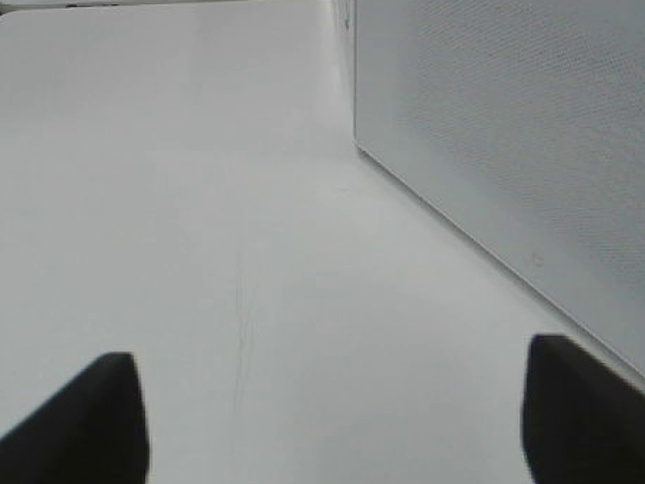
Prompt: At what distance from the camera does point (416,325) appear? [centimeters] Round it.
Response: ~46 cm.

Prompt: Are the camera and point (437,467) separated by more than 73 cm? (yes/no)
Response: No.

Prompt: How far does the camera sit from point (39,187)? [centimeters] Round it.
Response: ~55 cm.

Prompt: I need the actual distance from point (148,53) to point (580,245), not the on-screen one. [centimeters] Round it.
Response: ~44 cm.

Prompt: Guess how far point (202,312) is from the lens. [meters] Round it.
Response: ~0.47 m.

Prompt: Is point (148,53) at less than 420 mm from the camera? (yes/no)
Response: No.

